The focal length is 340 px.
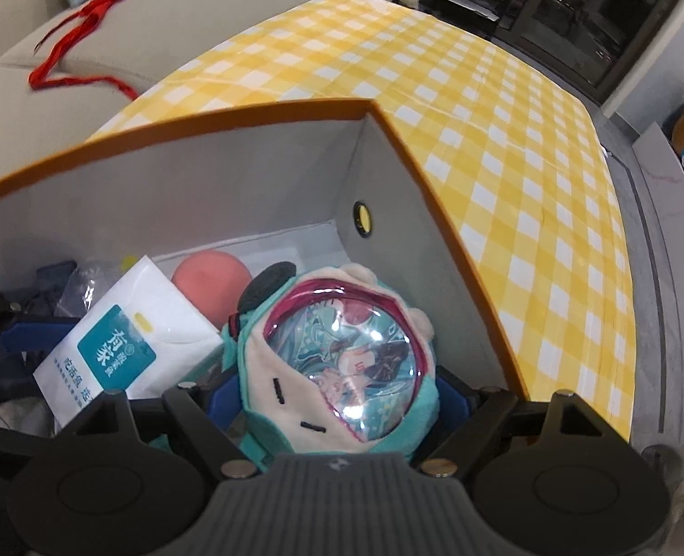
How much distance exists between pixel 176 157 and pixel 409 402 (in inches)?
6.03

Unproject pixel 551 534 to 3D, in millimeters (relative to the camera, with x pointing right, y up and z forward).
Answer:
(33, -40, 34)

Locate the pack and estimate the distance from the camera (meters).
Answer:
(122, 342), 0.136 meters

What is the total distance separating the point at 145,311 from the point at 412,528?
15.3 cm

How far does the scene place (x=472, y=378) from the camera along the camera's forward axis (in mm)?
133

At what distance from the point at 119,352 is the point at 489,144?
0.41 m

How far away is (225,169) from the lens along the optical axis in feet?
0.56

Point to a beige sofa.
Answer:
(72,100)

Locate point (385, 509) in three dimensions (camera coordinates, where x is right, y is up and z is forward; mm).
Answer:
(7, -37, 45)

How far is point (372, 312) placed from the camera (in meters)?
0.14

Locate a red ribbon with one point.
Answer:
(59, 53)

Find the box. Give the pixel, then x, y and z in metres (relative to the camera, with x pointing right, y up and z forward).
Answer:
[429,241], at (0.039, 0.017, 0.148)

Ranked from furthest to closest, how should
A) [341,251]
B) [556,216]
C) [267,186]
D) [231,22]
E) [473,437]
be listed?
[231,22] → [556,216] → [341,251] → [267,186] → [473,437]

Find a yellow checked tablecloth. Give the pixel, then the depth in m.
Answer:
(504, 133), 0.380 m

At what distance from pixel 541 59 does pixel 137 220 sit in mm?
2608

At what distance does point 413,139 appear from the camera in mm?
326

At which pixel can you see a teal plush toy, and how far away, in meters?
(341, 364), 0.131 meters

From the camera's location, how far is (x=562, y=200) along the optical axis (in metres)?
0.35

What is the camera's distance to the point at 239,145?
158 mm

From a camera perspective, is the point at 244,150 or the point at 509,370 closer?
the point at 509,370

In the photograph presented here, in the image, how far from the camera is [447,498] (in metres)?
0.05

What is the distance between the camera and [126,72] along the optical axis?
1.043 feet

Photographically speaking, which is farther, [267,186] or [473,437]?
[267,186]
